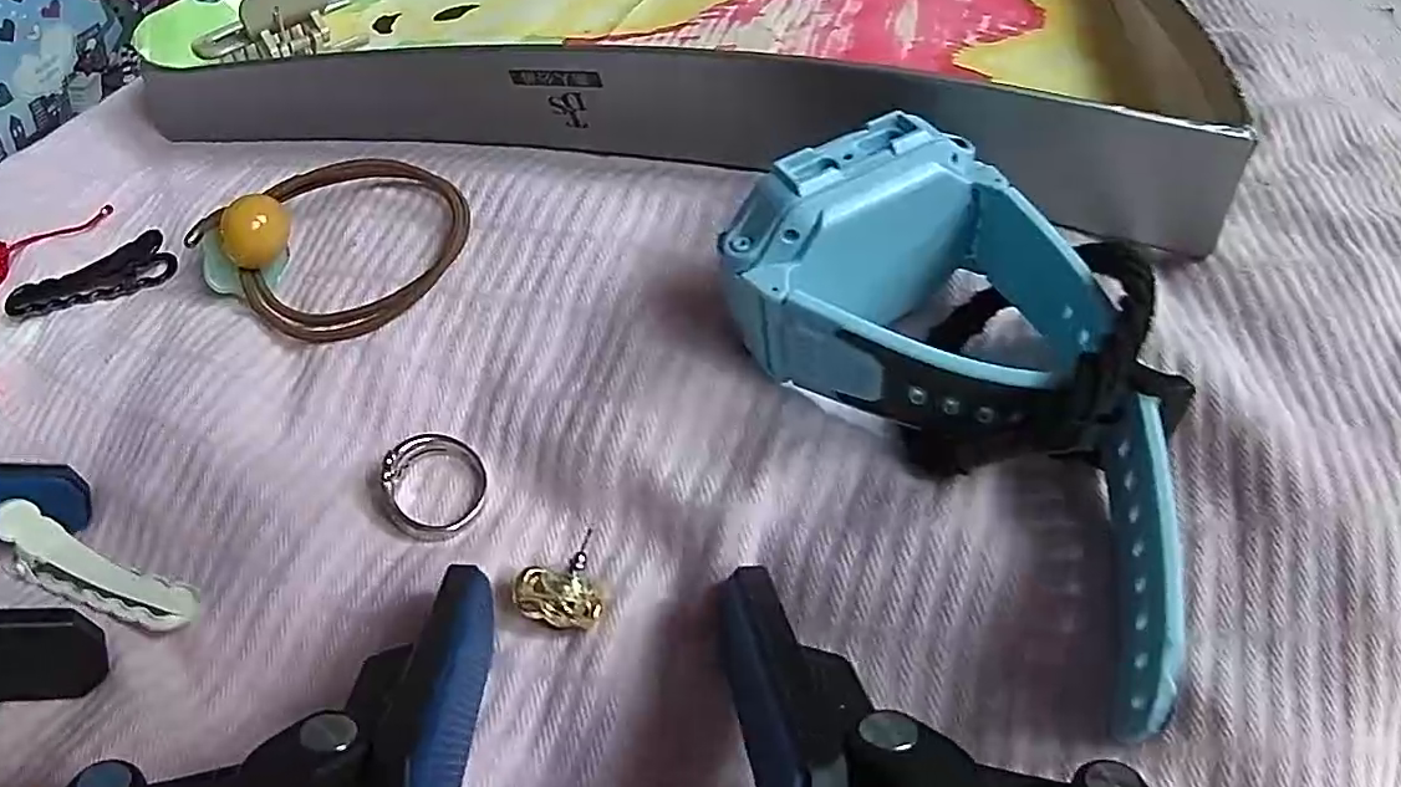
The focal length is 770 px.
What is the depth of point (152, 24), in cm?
22.8
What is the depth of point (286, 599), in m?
0.122
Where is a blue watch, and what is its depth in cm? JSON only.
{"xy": [918, 301], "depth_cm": 13.9}
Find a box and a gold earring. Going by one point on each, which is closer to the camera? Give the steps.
Box: at (620, 108), depth: about 16.9 cm
Gold earring: at (560, 599), depth: about 11.8 cm
Depths: 11.8 < 16.9
Answer: gold earring
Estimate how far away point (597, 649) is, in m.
0.113
